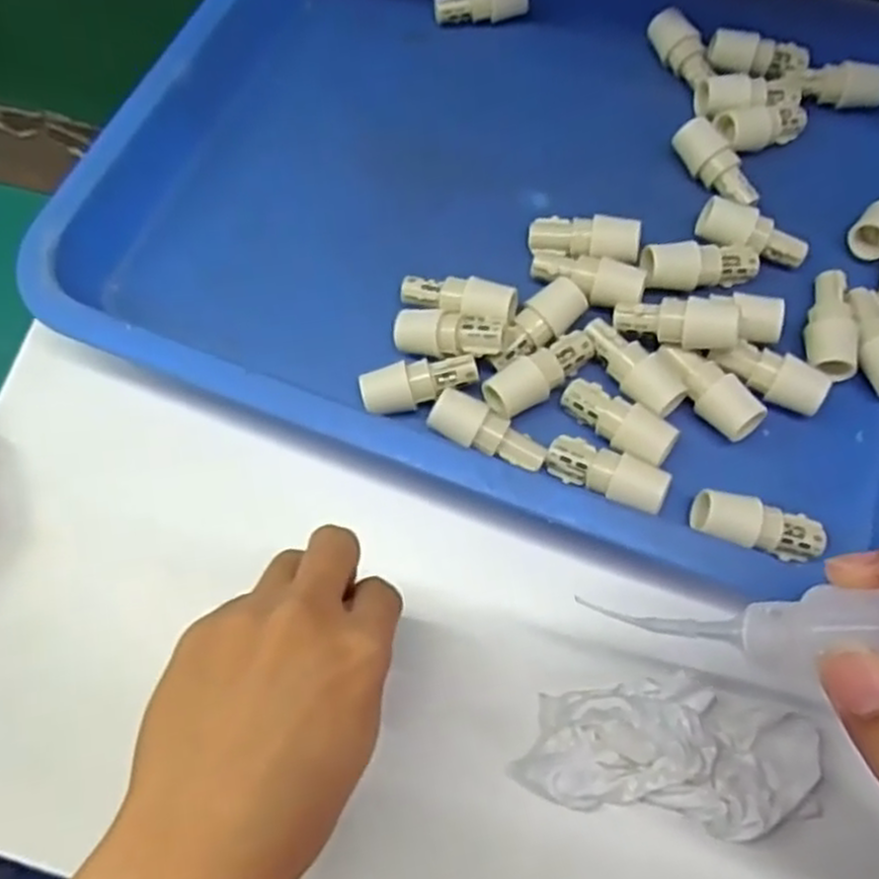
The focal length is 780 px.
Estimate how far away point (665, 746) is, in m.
0.306
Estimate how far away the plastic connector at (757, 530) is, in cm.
33.5
